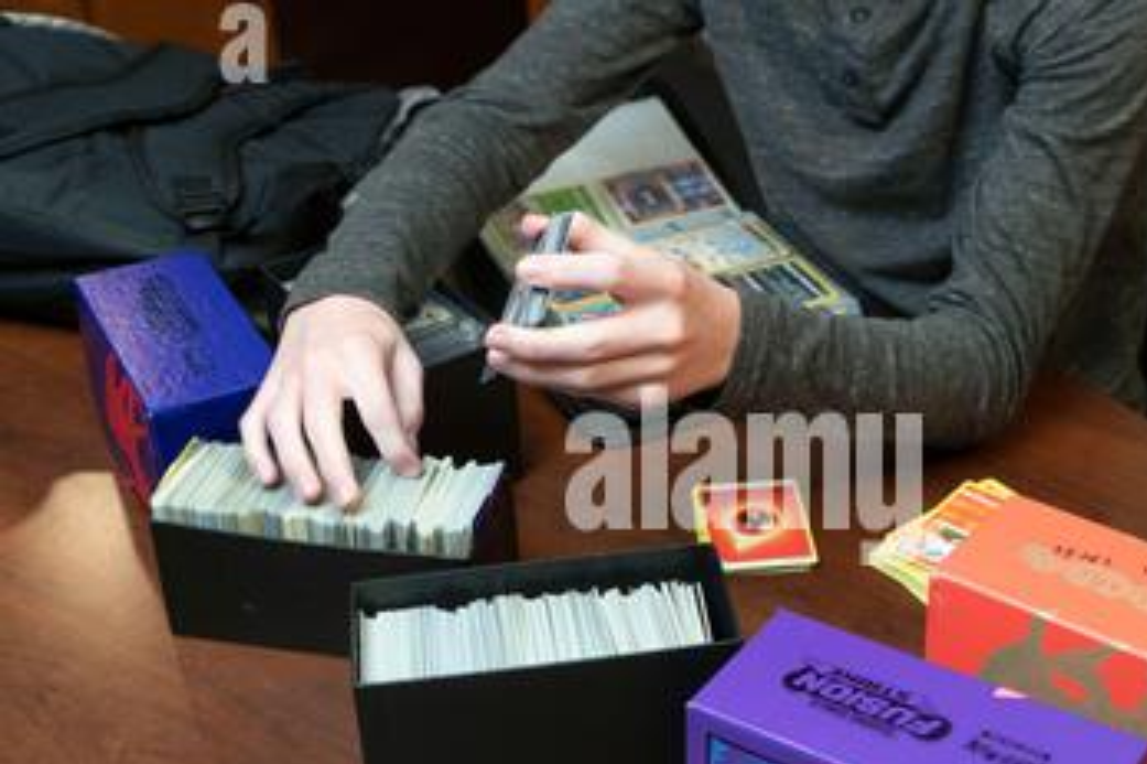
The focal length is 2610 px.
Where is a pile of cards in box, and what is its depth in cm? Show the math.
Position in the image: (295, 520)
Edge pixels: (157, 494), (477, 514)
Size in the image = sqrt((477 - 157)^2 + (514 - 494)^2) = 321 px
Real size ≈ 15.2 cm
Depth = focal length * real size / size in the image = 2610 * 15.2 / 321 = 123.6 cm
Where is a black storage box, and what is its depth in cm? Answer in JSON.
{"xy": [533, 712], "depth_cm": 111.0}
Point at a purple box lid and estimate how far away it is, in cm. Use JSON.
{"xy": [927, 732], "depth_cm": 106.4}
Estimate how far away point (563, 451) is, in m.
1.405
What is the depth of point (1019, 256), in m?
1.404
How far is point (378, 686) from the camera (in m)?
1.086
